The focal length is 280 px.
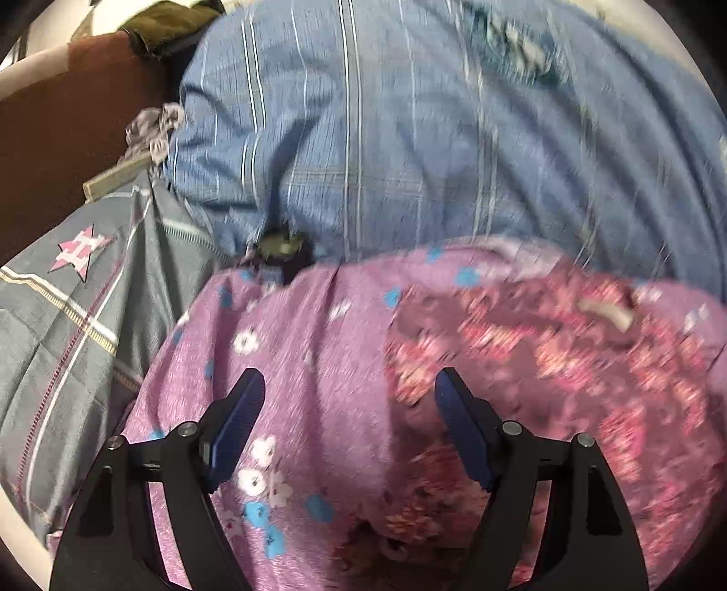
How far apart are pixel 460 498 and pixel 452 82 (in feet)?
1.136

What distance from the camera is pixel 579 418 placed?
11.0 cm

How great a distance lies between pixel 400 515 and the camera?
0.122 metres

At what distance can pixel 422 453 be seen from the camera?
0.494 ft

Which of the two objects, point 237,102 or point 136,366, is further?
point 237,102

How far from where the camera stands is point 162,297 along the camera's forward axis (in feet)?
0.788

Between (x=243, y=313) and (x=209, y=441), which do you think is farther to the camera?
(x=243, y=313)

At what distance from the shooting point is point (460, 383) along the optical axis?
98mm

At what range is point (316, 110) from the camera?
260 mm

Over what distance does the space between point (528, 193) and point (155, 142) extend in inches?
23.65

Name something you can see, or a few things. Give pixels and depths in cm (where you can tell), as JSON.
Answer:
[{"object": "purple flowered sheet", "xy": [296, 364], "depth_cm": 21.2}, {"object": "blue checked quilt", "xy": [409, 137], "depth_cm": 24.1}, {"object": "grey star-print cover", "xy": [68, 296]}]

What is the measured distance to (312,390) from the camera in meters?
0.194

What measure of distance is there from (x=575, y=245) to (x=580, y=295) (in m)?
0.064

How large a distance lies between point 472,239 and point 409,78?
0.183m

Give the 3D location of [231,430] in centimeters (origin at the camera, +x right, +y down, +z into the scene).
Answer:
(-3.9, 4.3, 7.7)

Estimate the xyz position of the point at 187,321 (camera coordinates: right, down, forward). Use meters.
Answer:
(-0.165, 0.023, 0.244)

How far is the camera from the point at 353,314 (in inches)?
10.05

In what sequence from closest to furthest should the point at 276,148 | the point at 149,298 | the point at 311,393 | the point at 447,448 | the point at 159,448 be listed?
the point at 159,448
the point at 447,448
the point at 311,393
the point at 149,298
the point at 276,148
